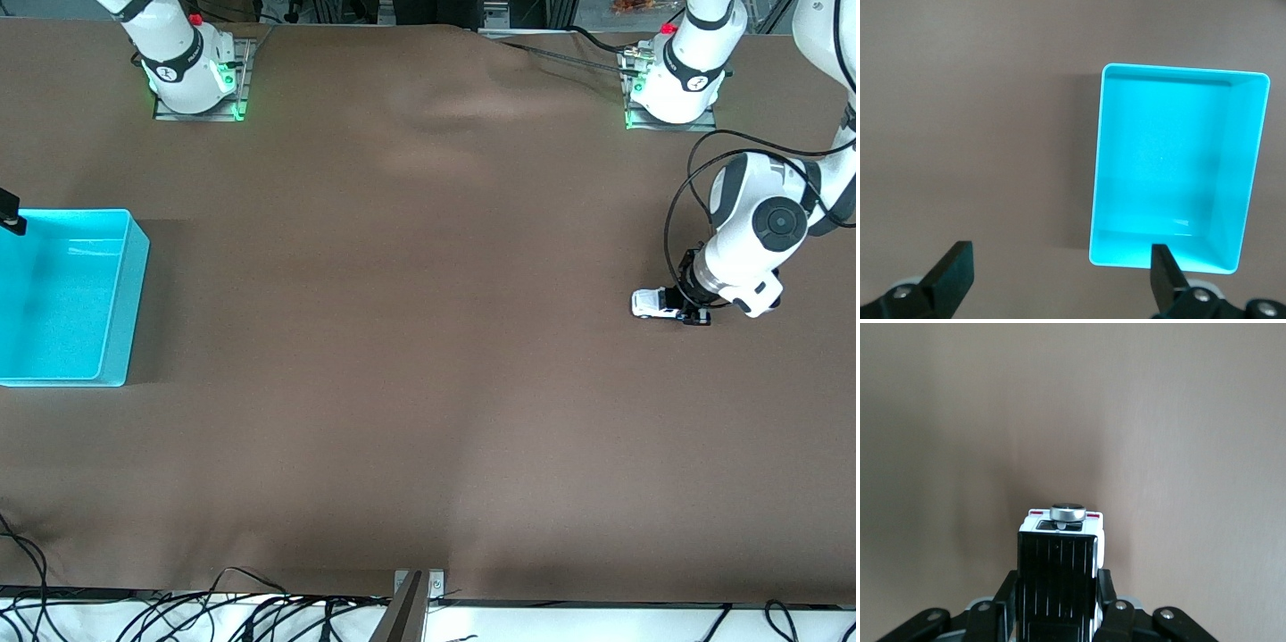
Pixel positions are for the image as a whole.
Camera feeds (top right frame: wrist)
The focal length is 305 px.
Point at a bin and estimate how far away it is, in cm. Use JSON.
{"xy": [1169, 161], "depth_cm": 55.9}
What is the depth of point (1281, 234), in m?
0.58
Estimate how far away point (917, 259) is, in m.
0.61
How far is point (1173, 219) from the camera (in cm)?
57.9
